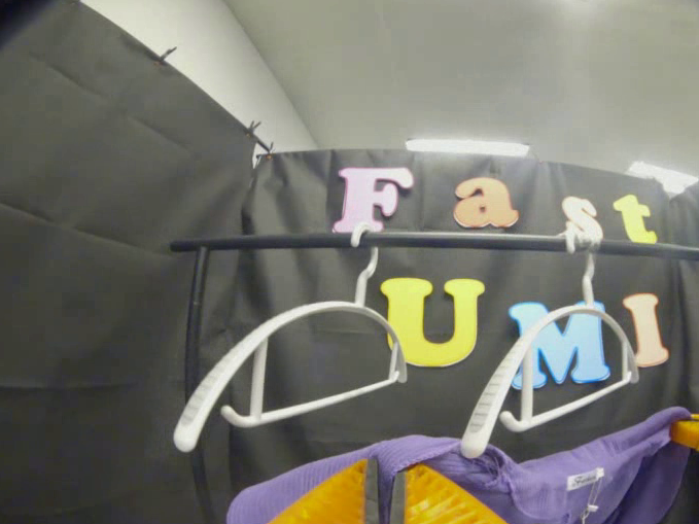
For this image, determine the depth of the spot at pixel column 347, row 130. In centimeters, please.
=> 297.2
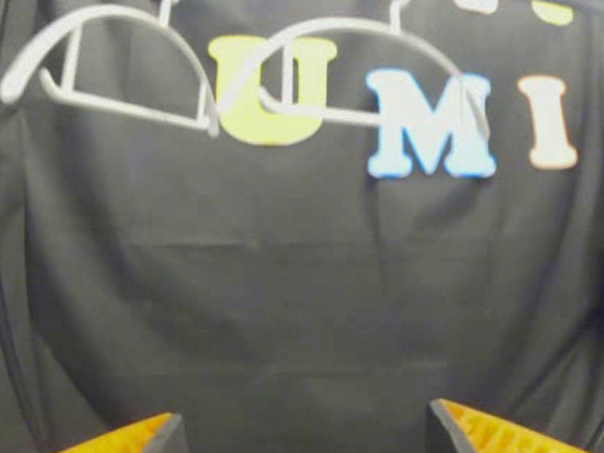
For this image, determine the depth of the spot at pixel column 396, row 351. In centimeters, please.
=> 107.3
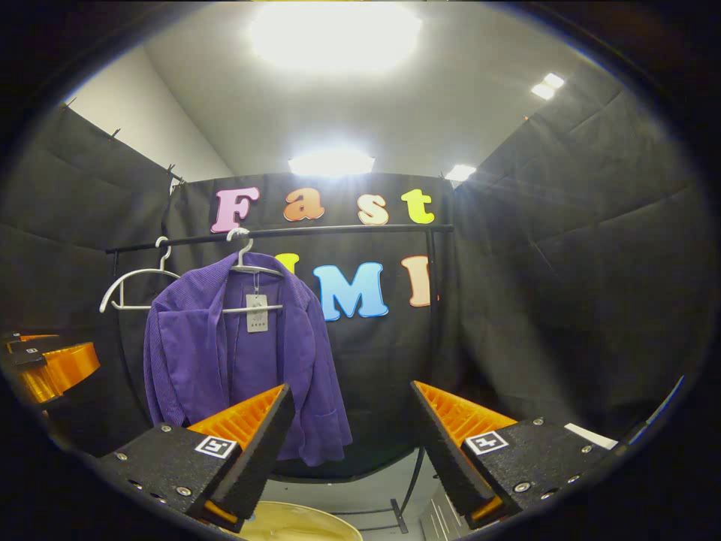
For this image, determine the depth of the spot at pixel column 268, row 144. In centimeters, please.
=> 240.2
